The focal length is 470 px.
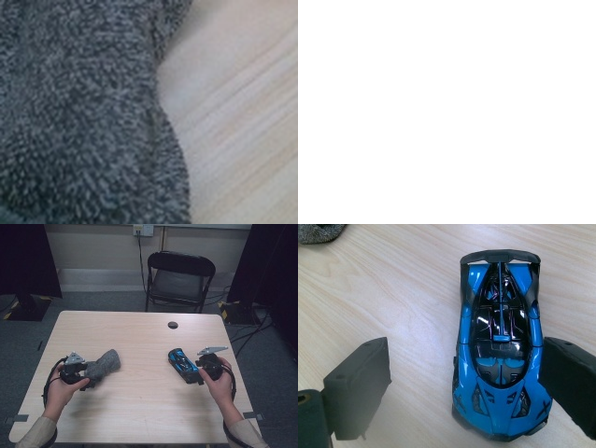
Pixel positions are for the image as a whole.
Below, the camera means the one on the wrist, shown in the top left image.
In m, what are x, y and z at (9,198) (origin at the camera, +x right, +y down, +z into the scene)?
(-0.034, 0.021, 0.115)

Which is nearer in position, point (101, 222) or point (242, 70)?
point (101, 222)

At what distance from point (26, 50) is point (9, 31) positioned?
2.6cm

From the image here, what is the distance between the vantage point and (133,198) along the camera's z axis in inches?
4.44

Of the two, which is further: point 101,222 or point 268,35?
point 268,35

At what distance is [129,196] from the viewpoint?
0.368 feet

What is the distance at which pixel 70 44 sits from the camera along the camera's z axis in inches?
4.85

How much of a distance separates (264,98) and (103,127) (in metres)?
0.094

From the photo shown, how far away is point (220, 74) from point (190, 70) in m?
0.012

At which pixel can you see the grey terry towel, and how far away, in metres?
(83, 50), 0.122 metres

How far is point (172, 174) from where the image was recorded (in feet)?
0.421

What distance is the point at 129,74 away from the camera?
0.407ft

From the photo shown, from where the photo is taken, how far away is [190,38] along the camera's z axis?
0.197 meters

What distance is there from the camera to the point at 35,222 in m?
0.115

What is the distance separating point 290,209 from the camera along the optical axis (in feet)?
0.565

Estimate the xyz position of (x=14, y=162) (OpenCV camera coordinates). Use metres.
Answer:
(-0.033, 0.012, 0.116)

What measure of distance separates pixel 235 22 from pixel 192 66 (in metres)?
0.032

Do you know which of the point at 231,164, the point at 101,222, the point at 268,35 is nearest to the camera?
the point at 101,222
